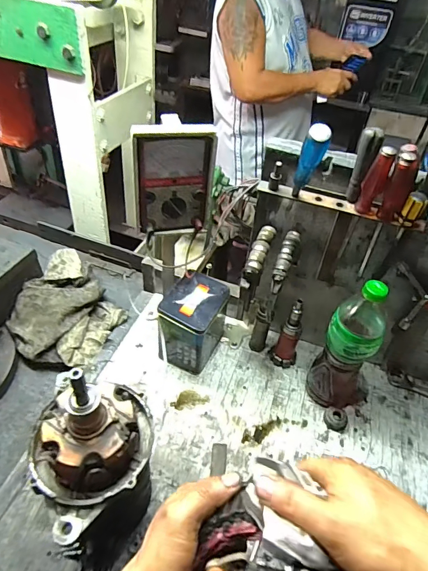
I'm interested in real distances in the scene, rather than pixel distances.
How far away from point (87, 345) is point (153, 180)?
0.367 m

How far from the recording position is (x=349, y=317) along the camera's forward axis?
0.578 m

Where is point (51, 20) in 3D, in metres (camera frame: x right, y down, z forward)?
(-0.321, -0.524, 0.735)

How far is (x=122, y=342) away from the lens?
0.778 metres

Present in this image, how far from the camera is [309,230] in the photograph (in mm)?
620

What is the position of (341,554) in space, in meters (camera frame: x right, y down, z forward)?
(0.084, 0.176, 0.268)

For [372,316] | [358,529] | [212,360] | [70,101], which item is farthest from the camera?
[70,101]

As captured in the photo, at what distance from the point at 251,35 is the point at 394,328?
0.976m

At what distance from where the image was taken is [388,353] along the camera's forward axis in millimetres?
740

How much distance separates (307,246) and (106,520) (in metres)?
0.493

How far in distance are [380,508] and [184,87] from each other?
2825 millimetres

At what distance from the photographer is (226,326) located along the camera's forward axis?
81.7cm

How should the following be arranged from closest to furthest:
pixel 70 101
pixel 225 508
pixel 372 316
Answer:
1. pixel 225 508
2. pixel 372 316
3. pixel 70 101

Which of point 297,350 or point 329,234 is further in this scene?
point 297,350

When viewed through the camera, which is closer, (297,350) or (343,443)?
(343,443)

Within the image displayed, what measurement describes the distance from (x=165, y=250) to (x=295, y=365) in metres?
0.337

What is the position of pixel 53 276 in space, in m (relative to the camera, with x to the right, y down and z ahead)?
(-0.333, -0.020, 0.800)

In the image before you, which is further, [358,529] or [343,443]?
[343,443]

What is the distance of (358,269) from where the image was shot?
63.7cm

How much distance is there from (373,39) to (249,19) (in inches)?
64.92

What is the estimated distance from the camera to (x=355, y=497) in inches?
11.40

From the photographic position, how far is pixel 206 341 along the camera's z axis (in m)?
0.763

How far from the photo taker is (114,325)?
2.619 feet
